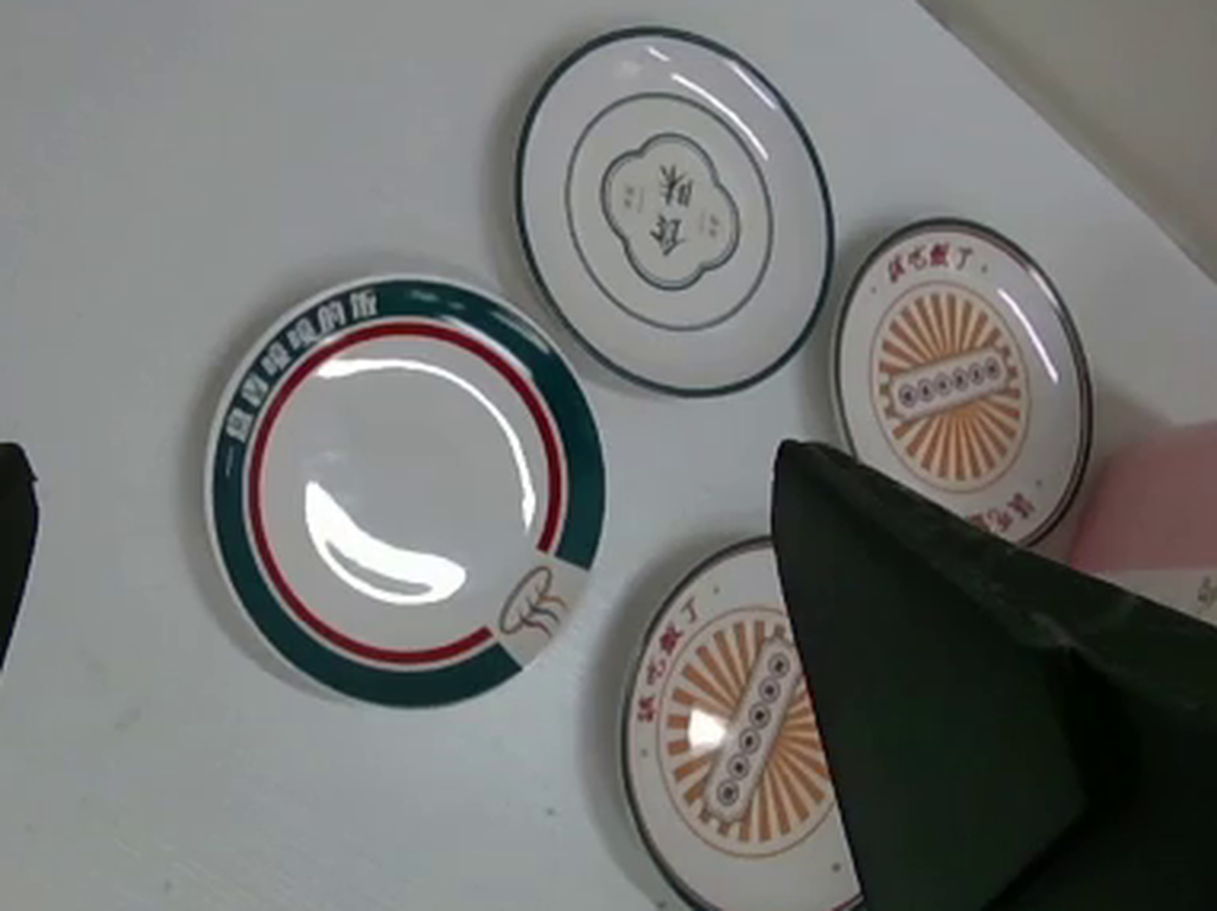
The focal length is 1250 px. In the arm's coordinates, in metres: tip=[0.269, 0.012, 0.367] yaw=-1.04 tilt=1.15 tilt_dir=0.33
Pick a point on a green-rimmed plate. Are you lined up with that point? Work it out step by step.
Green-rimmed plate: pixel (409, 450)
Where the gripper would land if it went straight down: (49, 565)
Offset right in the picture: about 0.144 m
Offset up in the picture: about 0.049 m
Picture right, in the arm's axes = (cos(yaw), sin(yaw)) = (cos(-1.04), sin(-1.04)) = (0.506, -0.862)
Picture up, in the arm's axes = (-sin(yaw), cos(yaw)) = (0.862, 0.506)
Move = offset right * picture right + offset up * picture up = 0.144 * (0.506, -0.862) + 0.049 * (0.862, 0.506) = (0.115, -0.099) m
New position = tip + move = (0.269, 0.012) + (0.115, -0.099) = (0.384, -0.087) m
Distance to move = sqrt(0.115^2 + (-0.099)^2) = 0.152 m
Lined up (within 0.02 m)? 0.152 >= 0.02, so no
